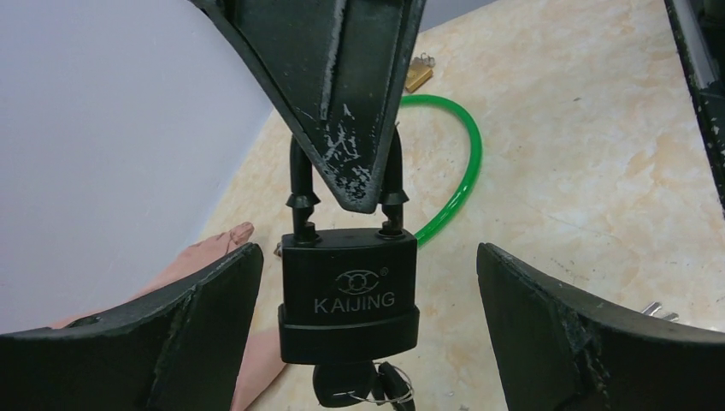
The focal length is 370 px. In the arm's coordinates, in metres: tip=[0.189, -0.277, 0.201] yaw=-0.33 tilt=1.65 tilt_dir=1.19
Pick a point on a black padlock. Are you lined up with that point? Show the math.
Black padlock: at (348, 310)
Going straight down, the gripper lands at: (368, 253)
Error right in the image ≈ -0.009 m
Error up in the image ≈ -0.023 m
Image right, in the arm's axes = (cos(yaw), sin(yaw)) = (cos(-0.33), sin(-0.33)) = (0.946, -0.324)
Image up, in the arm's axes = (-sin(yaw), cos(yaw)) = (0.324, 0.946)
Move = error right × image right + error up × image up = -0.009 × (0.946, -0.324) + (-0.023) × (0.324, 0.946) = (-0.016, -0.019) m
New position = tip + move = (0.189, -0.277) + (-0.016, -0.019) = (0.173, -0.296) m
Length of the move = √((-0.016)² + (-0.019)²) = 0.025 m
Lined up (within 0.02 m)? 0.025 ≥ 0.02, so no
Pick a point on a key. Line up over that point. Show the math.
Key: at (343, 381)
Going straight down, the gripper lands at: (368, 253)
Error right in the image ≈ -0.029 m
Error up in the image ≈ -0.036 m
Image right, in the arm's axes = (cos(yaw), sin(yaw)) = (cos(-0.33), sin(-0.33)) = (0.946, -0.324)
Image up, in the arm's axes = (-sin(yaw), cos(yaw)) = (0.324, 0.946)
Move = error right × image right + error up × image up = -0.029 × (0.946, -0.324) + (-0.036) × (0.324, 0.946) = (-0.039, -0.025) m
New position = tip + move = (0.189, -0.277) + (-0.039, -0.025) = (0.150, -0.302) m
Length of the move = √((-0.039)² + (-0.025)²) = 0.046 m
Lined up already (within 0.02 m)? 0.046 ≥ 0.02, so no
